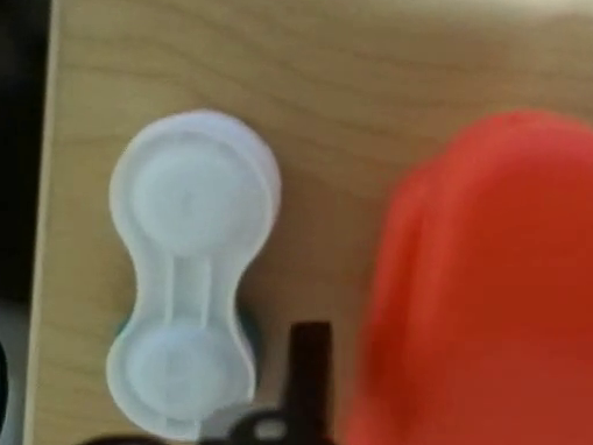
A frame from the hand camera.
Prompt: Is distance camera to the white case at <191, 266> smaller than 0.08 meters? Yes or no?
Response: no

Prompt: Tell me how far into the scene the surface at <411, 36> sits, measured from the camera. (Unit: metres) Number only.
Response: 0.162

Prompt: Camera distance of the surface at <90, 185>? (Unit: metres) Number only.
Response: 0.180

